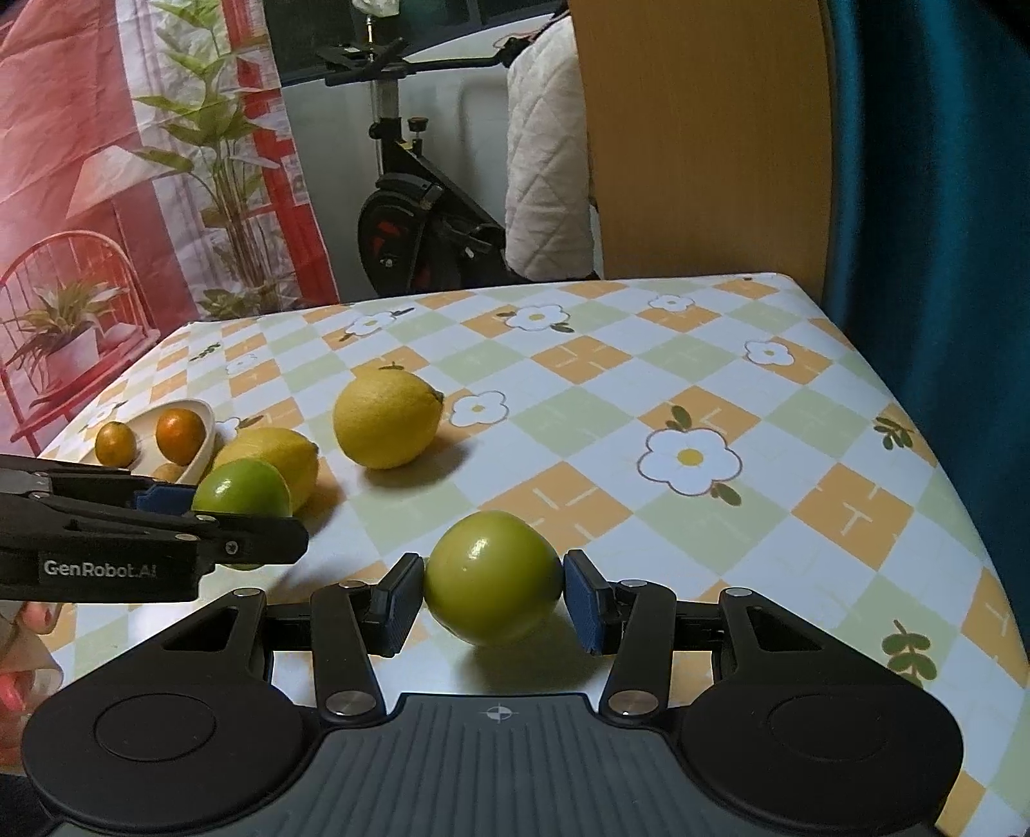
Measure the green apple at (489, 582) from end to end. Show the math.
True span: about 3.9 cm
Endpoints: (447, 628), (536, 531)
Span in the image = sqrt((536 - 447)^2 + (628 - 531)^2) = 132 px
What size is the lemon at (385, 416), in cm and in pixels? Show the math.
True span: about 5.8 cm
Endpoints: (362, 465), (408, 372)
Span in the image = sqrt((408 - 362)^2 + (465 - 372)^2) = 104 px
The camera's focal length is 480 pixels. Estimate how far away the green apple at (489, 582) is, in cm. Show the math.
Distance = focal length * true span / span in the image = 480 * 3.9 / 132 = 14.2 cm
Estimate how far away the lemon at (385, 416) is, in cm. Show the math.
Distance = focal length * true span / span in the image = 480 * 5.8 / 104 = 26.8 cm
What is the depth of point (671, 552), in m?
0.20
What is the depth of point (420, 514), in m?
0.25
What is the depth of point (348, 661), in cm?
6.8
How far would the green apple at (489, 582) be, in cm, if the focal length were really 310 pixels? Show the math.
Distance = focal length * true span / span in the image = 310 * 3.9 / 132 = 9.2 cm
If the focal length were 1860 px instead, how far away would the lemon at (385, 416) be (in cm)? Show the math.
Distance = focal length * true span / span in the image = 1860 * 5.8 / 104 = 103.7 cm
